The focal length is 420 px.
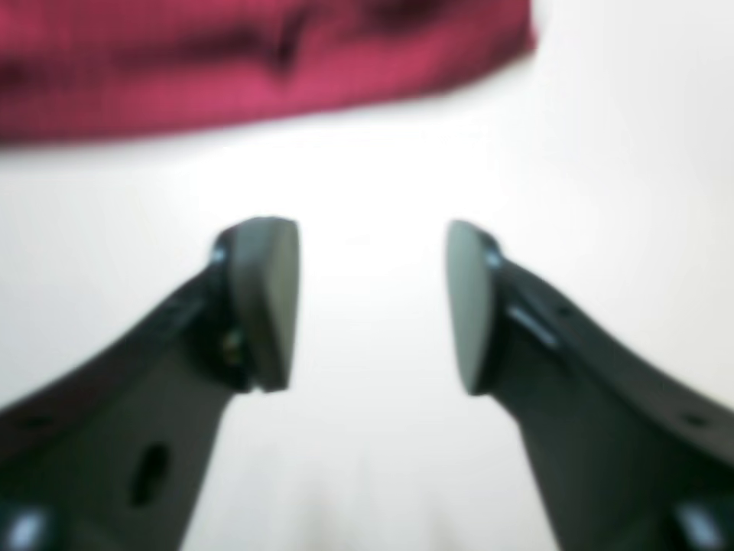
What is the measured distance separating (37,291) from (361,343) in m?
0.157

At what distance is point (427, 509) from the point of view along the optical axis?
203 mm

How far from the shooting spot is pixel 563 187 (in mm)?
241

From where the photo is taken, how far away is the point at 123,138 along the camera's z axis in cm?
22.0

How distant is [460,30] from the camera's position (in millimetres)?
253

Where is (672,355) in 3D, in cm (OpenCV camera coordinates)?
(17.1, 4.5, 23.2)

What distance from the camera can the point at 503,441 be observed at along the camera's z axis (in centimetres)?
21.3

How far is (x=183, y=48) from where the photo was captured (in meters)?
0.233

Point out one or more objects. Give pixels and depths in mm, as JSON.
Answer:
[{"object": "blurred t-shirt", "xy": [186, 61], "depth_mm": 232}]

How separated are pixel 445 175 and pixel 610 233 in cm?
10.2

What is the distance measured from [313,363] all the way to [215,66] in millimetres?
171

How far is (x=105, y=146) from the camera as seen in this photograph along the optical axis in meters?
0.218

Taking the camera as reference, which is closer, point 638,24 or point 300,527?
point 300,527

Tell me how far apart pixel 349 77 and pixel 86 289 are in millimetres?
178

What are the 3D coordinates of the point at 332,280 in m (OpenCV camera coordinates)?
(-0.018, 0.003, 0.215)

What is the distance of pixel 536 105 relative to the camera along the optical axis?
0.249m
